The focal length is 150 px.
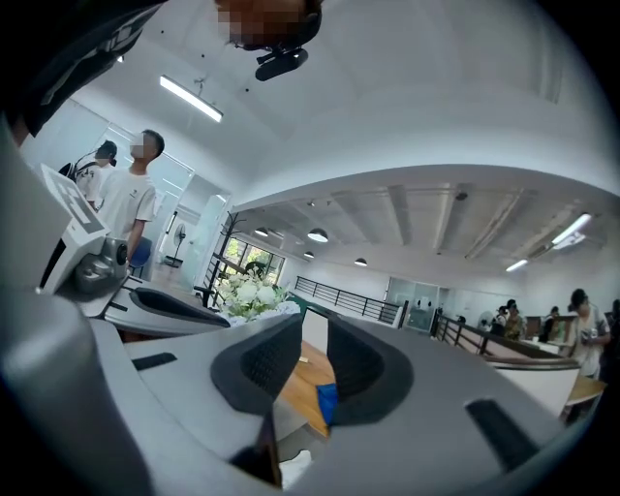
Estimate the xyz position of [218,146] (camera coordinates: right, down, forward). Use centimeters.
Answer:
(-206.5, -218.0, 255.6)

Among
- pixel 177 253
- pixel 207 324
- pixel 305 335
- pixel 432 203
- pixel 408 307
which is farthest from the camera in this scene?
pixel 408 307

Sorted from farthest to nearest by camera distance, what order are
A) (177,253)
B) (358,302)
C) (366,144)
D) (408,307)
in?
(358,302) → (408,307) → (177,253) → (366,144)

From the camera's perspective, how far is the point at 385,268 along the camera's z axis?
17.956ft

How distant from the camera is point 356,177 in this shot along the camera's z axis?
1222 mm

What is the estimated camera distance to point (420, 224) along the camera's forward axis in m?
3.747

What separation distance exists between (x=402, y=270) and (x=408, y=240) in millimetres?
1171

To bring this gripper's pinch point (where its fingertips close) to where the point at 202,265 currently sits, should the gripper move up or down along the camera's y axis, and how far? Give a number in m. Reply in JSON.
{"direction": "down", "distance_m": 0.380}

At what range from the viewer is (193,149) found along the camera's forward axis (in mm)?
2240

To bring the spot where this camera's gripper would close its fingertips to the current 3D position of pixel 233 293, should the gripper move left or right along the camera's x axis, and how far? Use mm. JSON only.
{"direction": "left", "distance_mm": 140}

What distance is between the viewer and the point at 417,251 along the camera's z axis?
492.2 centimetres

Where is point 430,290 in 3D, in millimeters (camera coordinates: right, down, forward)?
(4426, 1685, 4427)

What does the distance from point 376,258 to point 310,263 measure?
3.299 metres

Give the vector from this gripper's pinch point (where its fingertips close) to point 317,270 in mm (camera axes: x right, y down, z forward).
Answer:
(290, 1239, 7104)

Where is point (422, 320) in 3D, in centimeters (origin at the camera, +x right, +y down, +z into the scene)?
(408.5, 276.8, 425.1)

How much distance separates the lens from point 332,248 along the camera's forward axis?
7.016m

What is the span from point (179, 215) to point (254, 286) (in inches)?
208.14

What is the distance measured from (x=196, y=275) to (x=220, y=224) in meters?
1.183

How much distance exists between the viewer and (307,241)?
6.907 meters

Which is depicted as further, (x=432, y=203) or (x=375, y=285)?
(x=375, y=285)

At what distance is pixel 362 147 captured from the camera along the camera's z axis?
4.141ft

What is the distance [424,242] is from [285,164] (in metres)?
5.189

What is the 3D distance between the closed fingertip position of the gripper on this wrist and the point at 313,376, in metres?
0.684

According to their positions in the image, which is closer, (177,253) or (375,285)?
(177,253)

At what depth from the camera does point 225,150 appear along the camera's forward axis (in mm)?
2672

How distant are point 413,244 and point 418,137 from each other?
510.2cm

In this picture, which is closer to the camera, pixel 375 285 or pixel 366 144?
pixel 366 144
